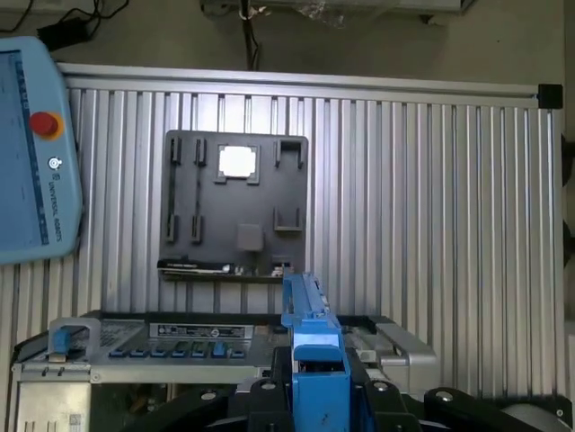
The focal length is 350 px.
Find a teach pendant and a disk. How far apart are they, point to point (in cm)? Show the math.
Teach pendant: at (30, 153), depth ~ 46.5 cm
Disk: at (195, 267), depth ~ 43.0 cm
Gap across the image ~ 27.2 cm
Depth gap = 46.5 - 43.0 = 3.5 cm
Distance = sqrt(gap across the image**2 + depth gap**2) = sqrt(27.2**2 + 3.5**2) = 27.4 cm
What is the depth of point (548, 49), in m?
1.476
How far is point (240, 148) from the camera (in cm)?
49.8
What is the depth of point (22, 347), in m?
0.336
